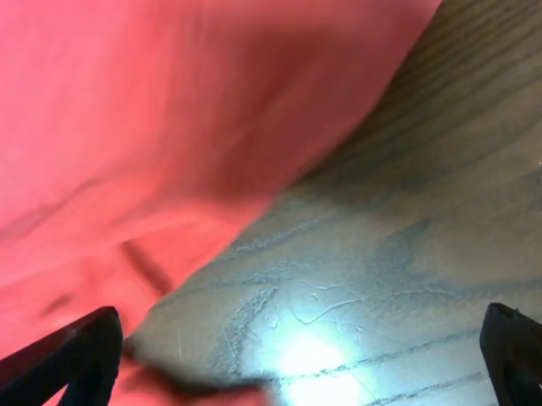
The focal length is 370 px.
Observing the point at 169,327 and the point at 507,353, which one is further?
the point at 169,327

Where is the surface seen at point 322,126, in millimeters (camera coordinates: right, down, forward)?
(24, -35, 168)

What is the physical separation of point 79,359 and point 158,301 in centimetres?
11.2

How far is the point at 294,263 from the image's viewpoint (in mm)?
175

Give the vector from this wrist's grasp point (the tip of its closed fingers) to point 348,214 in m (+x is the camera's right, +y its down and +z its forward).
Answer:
(0.029, -0.029, 0.073)

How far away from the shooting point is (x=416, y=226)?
0.531 ft

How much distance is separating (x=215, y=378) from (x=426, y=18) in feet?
0.650

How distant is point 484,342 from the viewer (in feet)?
0.300

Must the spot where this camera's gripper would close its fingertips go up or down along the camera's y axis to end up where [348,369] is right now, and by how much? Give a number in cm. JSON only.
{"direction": "down", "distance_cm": 4.5}

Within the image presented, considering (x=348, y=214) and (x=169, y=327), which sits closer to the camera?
(x=348, y=214)

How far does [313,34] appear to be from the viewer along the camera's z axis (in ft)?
0.537

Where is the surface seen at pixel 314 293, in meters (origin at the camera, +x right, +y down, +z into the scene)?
(0.021, 0.043, 0.174)

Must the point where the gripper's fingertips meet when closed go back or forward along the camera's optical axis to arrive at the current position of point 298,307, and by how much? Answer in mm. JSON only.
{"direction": "forward", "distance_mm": 81}

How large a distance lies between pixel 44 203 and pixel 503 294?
22.9cm

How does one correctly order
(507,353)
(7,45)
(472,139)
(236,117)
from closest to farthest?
(507,353) < (472,139) < (236,117) < (7,45)

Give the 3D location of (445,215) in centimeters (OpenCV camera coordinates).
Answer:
(7.8, 0.6, 15.9)

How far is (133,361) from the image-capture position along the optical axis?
0.196 m

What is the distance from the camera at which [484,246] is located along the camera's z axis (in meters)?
0.156

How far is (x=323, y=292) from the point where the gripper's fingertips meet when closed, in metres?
0.081

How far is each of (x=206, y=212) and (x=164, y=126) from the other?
0.047 meters

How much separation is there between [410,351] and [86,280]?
0.167 metres

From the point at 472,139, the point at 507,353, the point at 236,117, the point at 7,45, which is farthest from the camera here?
the point at 7,45

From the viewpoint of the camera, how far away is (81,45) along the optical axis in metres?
0.188

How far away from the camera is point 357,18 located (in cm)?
16.0

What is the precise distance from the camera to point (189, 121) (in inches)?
7.11

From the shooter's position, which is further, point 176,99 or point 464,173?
point 176,99

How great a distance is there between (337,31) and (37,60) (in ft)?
0.499
